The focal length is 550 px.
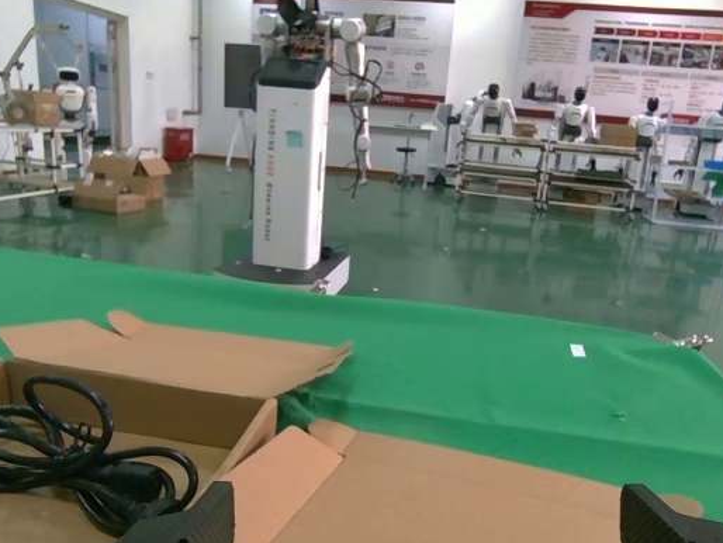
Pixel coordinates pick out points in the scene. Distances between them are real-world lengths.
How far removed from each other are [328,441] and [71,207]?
5.039 metres

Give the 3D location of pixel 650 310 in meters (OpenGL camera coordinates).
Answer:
(1.732, -0.232, -3.216)

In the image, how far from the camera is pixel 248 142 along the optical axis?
7.120 m

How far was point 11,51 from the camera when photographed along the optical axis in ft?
16.449

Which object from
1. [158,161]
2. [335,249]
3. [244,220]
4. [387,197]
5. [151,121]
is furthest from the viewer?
[151,121]

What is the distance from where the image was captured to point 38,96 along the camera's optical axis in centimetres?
448.0

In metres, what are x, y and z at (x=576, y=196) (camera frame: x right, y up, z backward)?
(2.409, 0.845, -6.072)

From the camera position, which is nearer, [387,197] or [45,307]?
[45,307]

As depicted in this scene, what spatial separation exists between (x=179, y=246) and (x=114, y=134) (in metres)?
3.240

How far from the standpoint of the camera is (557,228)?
198.22 inches

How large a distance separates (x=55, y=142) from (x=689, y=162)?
248.52 inches

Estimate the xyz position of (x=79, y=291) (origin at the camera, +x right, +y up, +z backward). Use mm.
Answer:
(-398, -29, -793)

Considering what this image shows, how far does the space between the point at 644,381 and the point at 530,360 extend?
0.128 meters

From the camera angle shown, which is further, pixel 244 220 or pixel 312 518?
pixel 244 220

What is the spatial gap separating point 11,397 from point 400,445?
0.334 m

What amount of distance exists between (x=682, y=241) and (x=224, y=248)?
403.1 cm

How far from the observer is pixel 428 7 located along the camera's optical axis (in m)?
6.413

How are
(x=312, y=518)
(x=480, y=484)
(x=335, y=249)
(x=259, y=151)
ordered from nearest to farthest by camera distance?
(x=312, y=518), (x=480, y=484), (x=259, y=151), (x=335, y=249)

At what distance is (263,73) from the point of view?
8.041 feet

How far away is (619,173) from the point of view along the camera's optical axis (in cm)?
587.5

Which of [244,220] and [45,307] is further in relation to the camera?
[244,220]

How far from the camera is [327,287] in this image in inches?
103.28

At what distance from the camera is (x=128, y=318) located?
686 mm
